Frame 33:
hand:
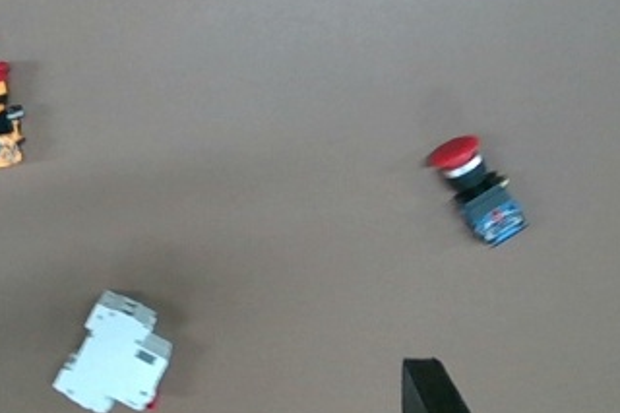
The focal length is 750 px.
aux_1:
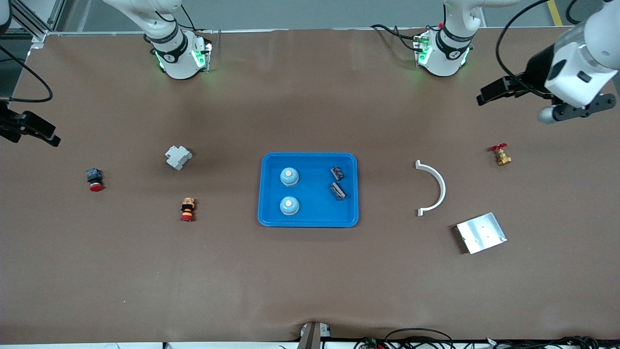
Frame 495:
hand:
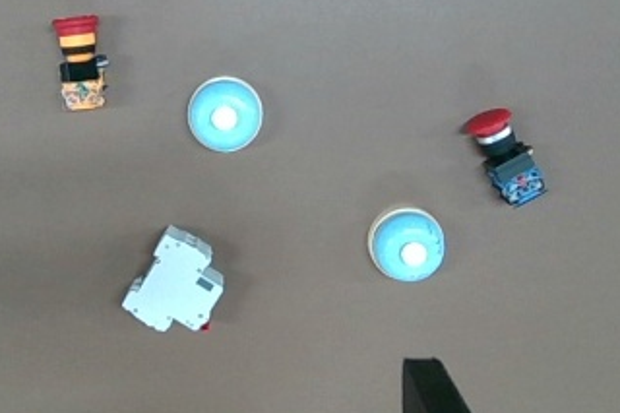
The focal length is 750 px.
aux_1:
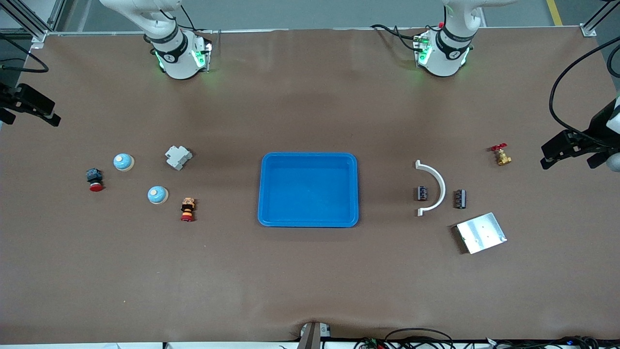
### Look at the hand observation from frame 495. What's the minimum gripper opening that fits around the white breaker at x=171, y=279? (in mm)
64 mm

